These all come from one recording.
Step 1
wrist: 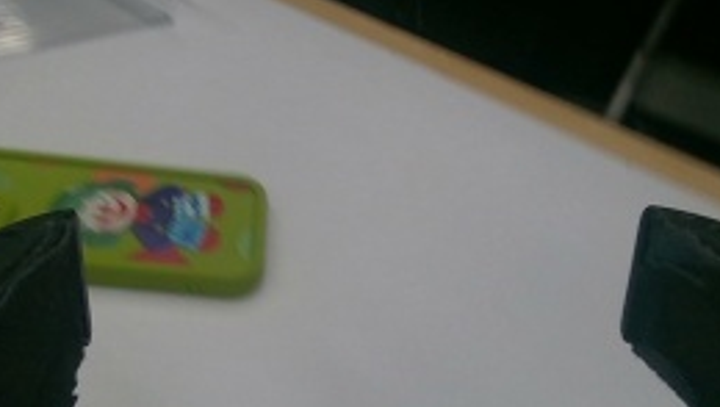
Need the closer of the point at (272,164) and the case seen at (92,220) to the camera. the case seen at (92,220)
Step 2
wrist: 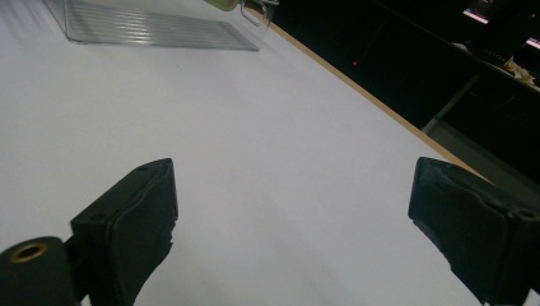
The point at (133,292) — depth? 6.6 cm
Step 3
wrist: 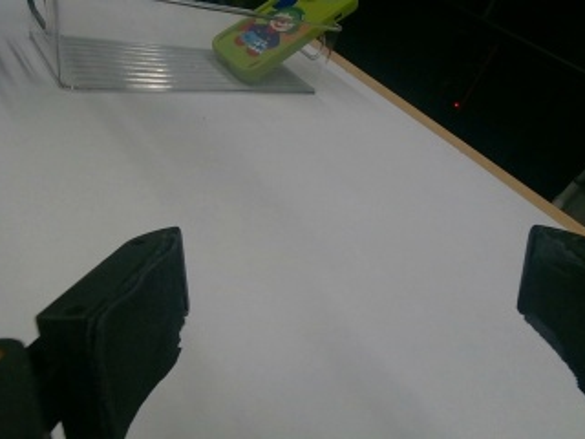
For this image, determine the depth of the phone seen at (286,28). 37.9 cm
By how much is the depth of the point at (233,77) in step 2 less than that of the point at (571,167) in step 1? 8.9 cm
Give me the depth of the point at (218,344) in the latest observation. 17.8 cm
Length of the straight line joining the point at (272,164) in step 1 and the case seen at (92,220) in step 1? 11.4 cm
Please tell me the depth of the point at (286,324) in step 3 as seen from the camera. 19.6 cm
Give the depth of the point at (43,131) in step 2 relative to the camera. 17.5 cm
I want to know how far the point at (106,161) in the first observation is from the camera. 28.6 cm
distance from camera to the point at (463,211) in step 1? 34.7 cm
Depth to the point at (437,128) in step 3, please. 55.3 cm
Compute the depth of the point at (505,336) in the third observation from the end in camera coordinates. 27.3 cm
